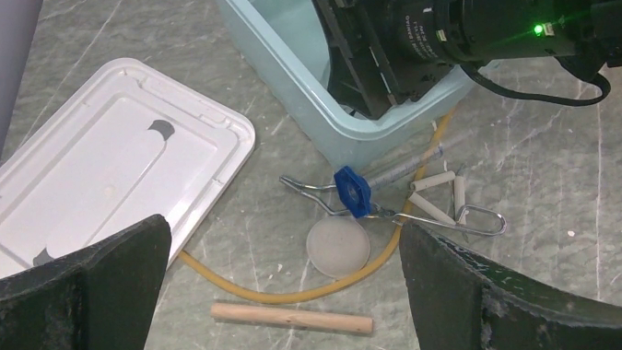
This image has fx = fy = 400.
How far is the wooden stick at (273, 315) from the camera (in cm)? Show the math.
Physical size ≈ 15.0 cm
Opposite edges: (211, 309), (372, 325)
Size in the image = √((372 - 211)² + (325 - 309)²) = 162 px
Distance = focal length · physical size / size in the image = 400 · 15.0 / 162 = 37.0 cm
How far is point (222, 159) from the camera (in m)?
0.439
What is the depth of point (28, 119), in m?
0.469
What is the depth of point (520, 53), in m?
0.203
